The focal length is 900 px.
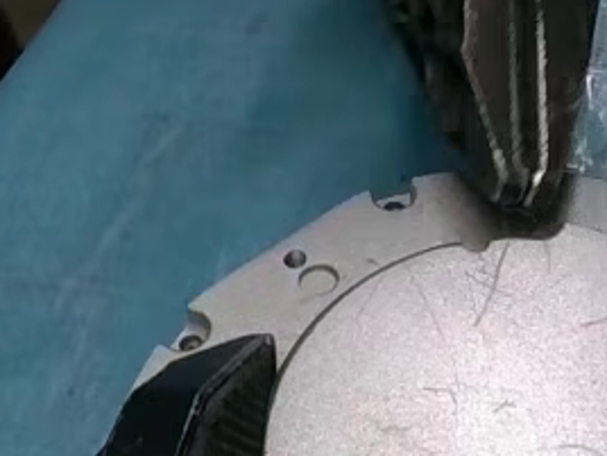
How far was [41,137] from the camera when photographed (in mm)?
211

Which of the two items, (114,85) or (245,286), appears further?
(114,85)

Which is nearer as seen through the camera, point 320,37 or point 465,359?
point 465,359

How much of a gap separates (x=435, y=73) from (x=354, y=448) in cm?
5.6

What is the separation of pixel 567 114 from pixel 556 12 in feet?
0.047

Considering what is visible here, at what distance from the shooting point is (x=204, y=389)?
8.3 cm

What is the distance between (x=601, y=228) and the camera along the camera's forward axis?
108 millimetres

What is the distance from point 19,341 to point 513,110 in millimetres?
109

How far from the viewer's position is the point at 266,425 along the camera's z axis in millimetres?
92

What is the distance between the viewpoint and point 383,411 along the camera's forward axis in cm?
9.0

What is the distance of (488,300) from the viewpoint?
9.7cm

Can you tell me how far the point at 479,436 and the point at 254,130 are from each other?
12.8 centimetres

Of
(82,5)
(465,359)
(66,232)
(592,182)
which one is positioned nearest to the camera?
(465,359)

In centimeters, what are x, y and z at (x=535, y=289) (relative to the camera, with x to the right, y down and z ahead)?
(2.6, 0.7, 9.8)

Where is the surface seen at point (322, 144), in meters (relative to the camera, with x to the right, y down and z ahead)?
(0.005, -0.018, 0.199)

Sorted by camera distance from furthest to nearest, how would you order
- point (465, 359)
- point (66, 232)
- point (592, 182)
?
point (66, 232) > point (592, 182) > point (465, 359)

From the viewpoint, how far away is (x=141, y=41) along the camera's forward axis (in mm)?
228

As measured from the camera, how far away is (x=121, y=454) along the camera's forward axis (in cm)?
7.4

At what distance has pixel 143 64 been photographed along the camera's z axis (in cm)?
22.2

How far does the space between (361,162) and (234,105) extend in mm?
35

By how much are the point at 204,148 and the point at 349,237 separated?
0.318ft

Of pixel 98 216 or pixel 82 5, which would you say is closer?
pixel 98 216

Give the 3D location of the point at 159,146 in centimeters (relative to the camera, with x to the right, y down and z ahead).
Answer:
(-3.1, -1.8, 20.5)
